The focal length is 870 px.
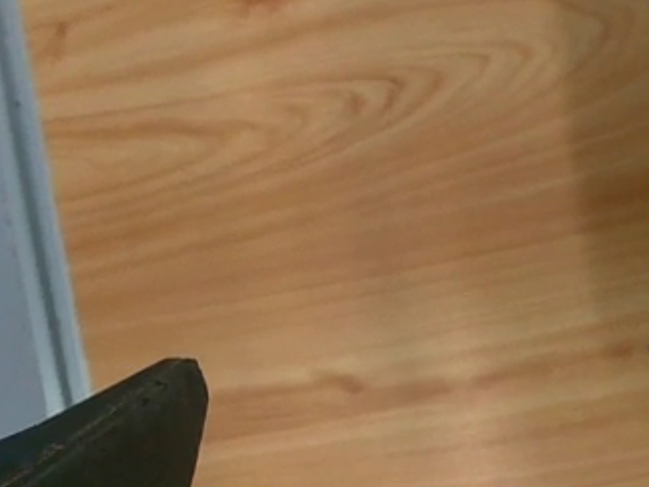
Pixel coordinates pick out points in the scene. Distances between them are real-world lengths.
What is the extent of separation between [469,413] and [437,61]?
14.2 centimetres

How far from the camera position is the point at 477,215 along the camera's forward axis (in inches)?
13.45

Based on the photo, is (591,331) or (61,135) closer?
(591,331)

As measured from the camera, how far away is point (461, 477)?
33.9cm

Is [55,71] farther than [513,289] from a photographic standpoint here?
Yes

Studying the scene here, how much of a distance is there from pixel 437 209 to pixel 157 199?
12.0 centimetres

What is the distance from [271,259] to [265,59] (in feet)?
0.273

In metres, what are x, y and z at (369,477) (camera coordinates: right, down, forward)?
(0.019, 0.096, 0.350)

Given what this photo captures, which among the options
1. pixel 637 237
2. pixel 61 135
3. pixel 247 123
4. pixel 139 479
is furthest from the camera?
pixel 61 135

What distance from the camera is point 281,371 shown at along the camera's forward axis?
0.363 metres

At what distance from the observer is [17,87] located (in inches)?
16.52

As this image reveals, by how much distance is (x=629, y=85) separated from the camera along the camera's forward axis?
326 millimetres

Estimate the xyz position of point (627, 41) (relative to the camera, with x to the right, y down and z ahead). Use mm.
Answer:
(118, -79, 327)

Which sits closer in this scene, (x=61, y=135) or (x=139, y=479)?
(x=139, y=479)

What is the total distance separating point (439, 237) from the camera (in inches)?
13.61

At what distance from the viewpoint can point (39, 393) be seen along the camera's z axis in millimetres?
416

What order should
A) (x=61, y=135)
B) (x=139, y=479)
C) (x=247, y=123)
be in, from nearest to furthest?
1. (x=139, y=479)
2. (x=247, y=123)
3. (x=61, y=135)

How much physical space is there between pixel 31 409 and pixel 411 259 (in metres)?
0.194

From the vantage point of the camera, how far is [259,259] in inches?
14.46

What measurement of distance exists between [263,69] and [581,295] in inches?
6.32

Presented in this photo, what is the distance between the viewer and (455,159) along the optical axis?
34.5cm

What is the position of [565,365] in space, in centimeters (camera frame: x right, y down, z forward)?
(9.5, 4.8, 32.9)
